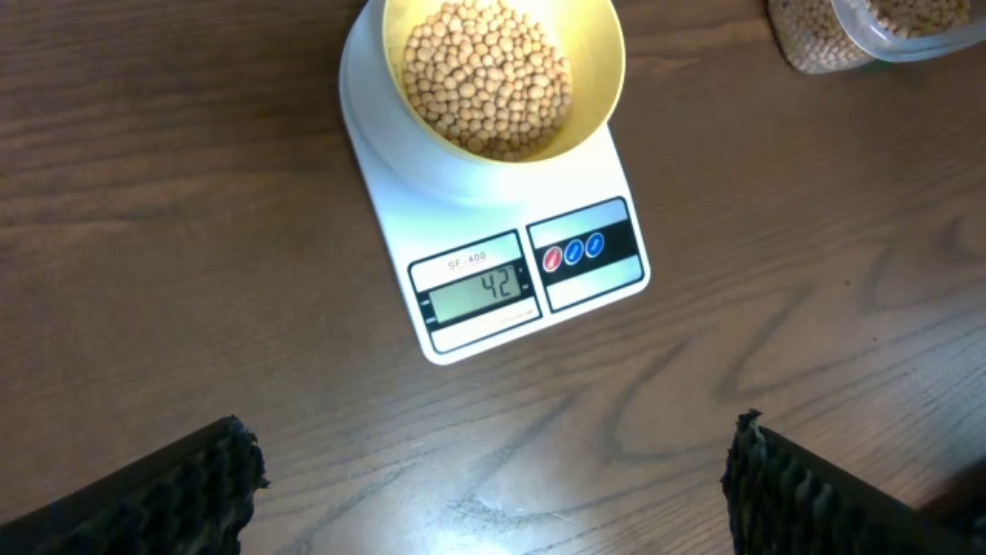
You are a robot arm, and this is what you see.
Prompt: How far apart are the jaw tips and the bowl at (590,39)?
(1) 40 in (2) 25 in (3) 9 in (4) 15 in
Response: (3)

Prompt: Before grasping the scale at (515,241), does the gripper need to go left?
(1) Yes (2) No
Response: (2)

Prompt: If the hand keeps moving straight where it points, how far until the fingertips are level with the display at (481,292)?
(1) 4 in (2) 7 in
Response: (2)

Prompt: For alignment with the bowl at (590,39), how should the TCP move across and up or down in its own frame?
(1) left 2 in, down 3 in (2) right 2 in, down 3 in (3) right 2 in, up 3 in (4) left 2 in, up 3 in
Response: (3)

